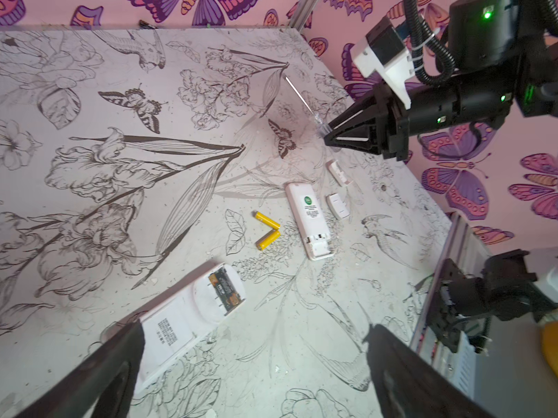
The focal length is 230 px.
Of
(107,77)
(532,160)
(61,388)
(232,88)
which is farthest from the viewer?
(532,160)

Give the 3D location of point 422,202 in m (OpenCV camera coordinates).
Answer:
(0.373, -0.016, 0.670)

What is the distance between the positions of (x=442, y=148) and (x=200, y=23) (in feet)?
2.288

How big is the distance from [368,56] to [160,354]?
36.6 cm

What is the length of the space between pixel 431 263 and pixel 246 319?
0.467 m

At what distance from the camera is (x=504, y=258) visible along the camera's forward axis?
451 millimetres

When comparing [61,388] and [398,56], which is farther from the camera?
[398,56]

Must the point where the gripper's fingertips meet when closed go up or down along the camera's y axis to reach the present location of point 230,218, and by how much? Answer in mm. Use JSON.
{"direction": "up", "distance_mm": 36}

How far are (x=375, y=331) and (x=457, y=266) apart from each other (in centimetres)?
63.4

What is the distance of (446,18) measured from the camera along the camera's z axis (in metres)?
0.583

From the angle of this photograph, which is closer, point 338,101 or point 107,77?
point 107,77

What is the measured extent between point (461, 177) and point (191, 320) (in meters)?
0.767

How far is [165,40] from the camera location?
1.388 feet

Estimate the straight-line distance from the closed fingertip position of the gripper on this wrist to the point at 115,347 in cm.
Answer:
4.8

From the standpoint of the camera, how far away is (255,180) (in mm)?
400

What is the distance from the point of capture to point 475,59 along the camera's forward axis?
0.889ft

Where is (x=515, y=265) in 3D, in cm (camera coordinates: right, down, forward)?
(38.2, 8.5, 43.3)

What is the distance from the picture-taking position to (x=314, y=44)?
775mm

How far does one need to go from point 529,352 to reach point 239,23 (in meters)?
1.018

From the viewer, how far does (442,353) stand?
0.459m

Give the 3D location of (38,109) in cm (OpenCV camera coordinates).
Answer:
(-30.1, -11.7, 26.0)

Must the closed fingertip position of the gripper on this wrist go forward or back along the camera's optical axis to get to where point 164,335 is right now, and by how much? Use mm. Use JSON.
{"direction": "forward", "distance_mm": 138}

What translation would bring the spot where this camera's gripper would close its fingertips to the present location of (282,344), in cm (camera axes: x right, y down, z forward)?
(1.3, 11.6, 21.8)

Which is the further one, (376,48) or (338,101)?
(338,101)

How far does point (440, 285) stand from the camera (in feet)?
1.727

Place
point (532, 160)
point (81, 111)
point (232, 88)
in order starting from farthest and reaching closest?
point (532, 160) → point (232, 88) → point (81, 111)

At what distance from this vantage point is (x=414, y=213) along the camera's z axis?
627 millimetres
